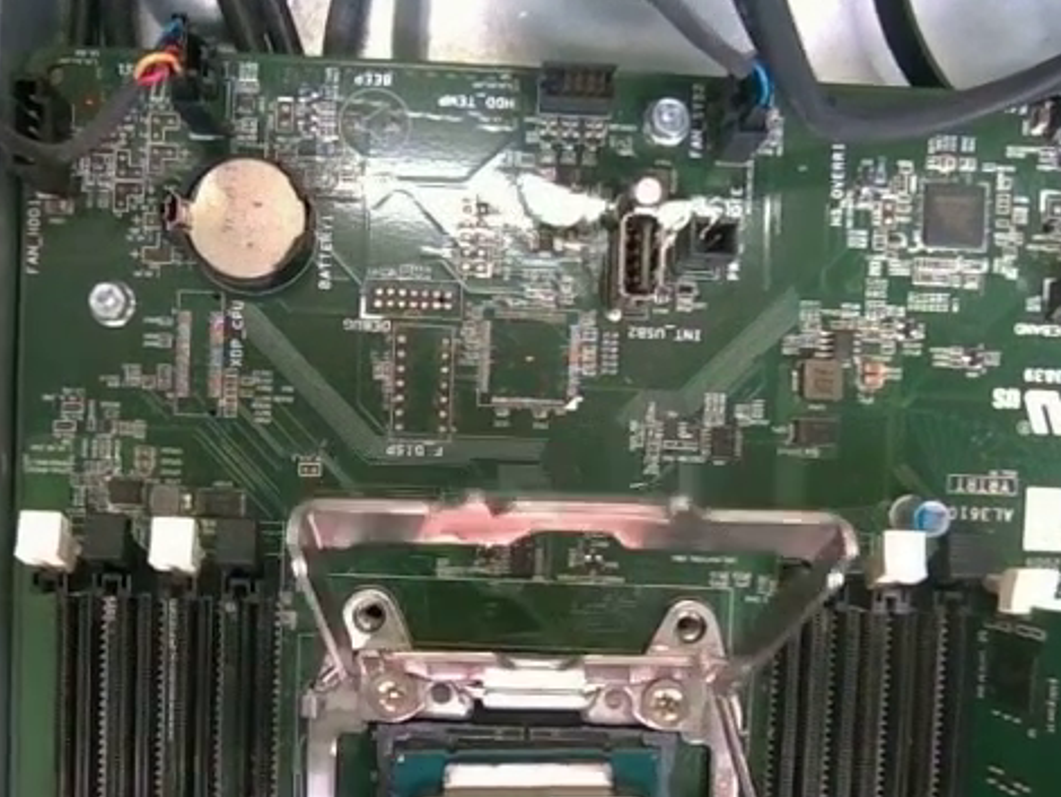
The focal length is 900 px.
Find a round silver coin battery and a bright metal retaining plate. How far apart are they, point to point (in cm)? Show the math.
Round silver coin battery: pixel (251, 222), depth: about 15.0 cm
Bright metal retaining plate: pixel (540, 524), depth: about 15.9 cm
Gap in the image plane: about 7.1 cm
Depth gap = 15.9 - 15.0 = 0.9 cm
Distance = sqrt(gap in the image plane^2 + depth gap^2) = sqrt(7.1^2 + 0.9^2) = 7.2 cm
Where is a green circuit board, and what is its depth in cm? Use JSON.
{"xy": [452, 364], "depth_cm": 15.8}
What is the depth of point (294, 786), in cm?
15.8
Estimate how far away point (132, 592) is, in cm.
14.9
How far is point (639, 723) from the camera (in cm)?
15.6
